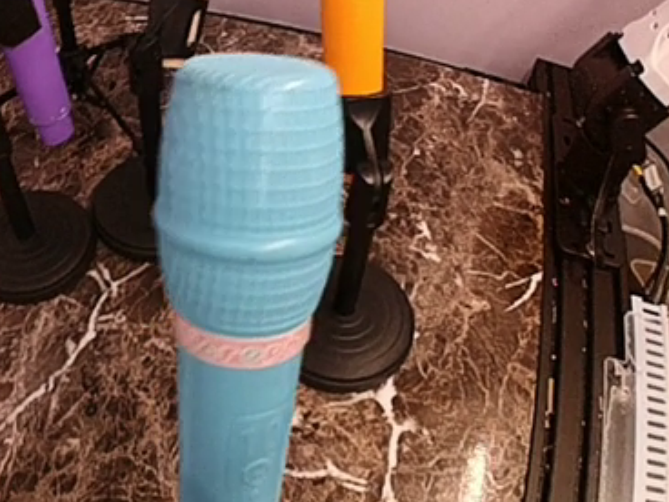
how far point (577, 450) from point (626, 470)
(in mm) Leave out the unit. 44
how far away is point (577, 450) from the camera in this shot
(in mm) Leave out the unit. 421
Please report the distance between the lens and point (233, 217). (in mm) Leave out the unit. 130
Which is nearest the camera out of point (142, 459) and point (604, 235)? point (142, 459)
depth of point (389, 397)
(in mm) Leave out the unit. 429
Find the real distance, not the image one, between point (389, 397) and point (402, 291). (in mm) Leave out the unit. 82
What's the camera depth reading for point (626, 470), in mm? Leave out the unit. 413
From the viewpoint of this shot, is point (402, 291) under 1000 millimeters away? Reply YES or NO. YES.
